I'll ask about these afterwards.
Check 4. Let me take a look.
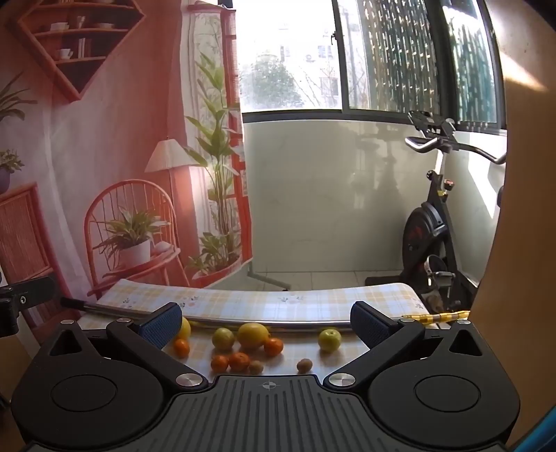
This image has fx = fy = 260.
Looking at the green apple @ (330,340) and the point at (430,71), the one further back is the point at (430,71).
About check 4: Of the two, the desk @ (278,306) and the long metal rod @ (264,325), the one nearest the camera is the long metal rod.
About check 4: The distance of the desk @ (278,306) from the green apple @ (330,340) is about one hundred ninety-nine millimetres.
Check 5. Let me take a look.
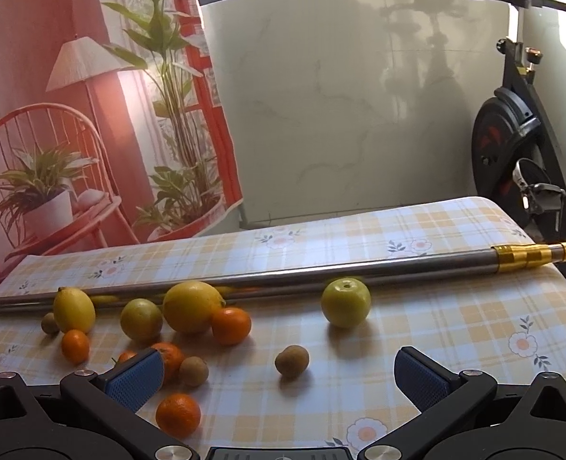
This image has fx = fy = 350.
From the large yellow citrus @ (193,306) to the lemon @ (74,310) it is one hundred fifty-eight millimetres.
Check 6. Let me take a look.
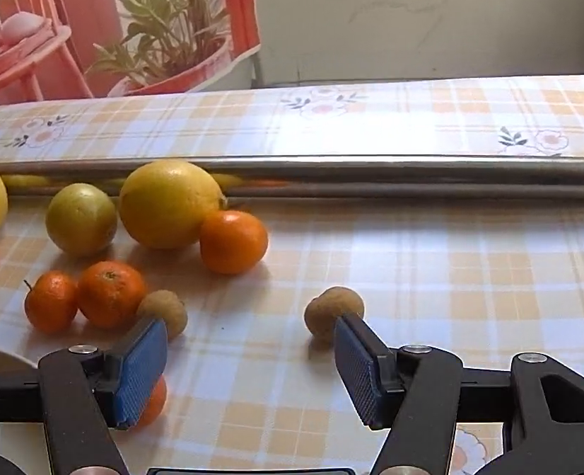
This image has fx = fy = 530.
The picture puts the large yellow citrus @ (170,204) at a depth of two hundred ninety-four millimetres.
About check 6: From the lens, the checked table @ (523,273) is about two hundred seventy-three millimetres away.
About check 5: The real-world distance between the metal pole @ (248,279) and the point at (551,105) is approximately one thousand one hundred thirty-seven millimetres.
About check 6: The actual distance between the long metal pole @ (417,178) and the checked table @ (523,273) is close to eighty-seven millimetres.
